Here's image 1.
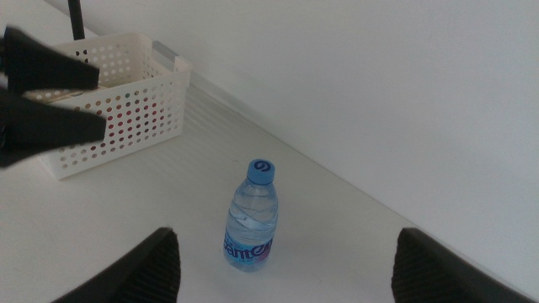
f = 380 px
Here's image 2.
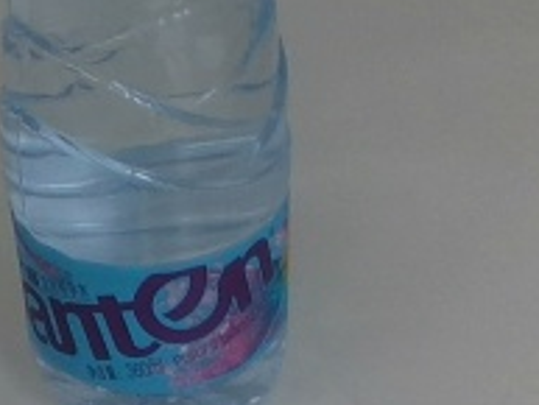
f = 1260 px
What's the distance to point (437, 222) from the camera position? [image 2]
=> 39.6 cm
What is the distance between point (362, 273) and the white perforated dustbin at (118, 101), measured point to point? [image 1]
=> 44.3 cm
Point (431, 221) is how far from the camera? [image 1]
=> 61.5 cm
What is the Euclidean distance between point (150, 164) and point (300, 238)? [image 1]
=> 29.3 cm
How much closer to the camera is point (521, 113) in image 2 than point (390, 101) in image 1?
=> 13.2 cm
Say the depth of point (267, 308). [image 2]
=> 30.1 cm
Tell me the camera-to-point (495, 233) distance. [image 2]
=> 39.2 cm
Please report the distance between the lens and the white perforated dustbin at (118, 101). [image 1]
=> 57.7 cm
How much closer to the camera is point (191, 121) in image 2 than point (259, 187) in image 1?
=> 17.4 cm
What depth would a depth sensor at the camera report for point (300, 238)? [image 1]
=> 59.1 cm
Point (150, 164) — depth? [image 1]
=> 67.2 cm
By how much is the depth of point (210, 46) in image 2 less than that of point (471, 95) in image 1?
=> 24.4 cm
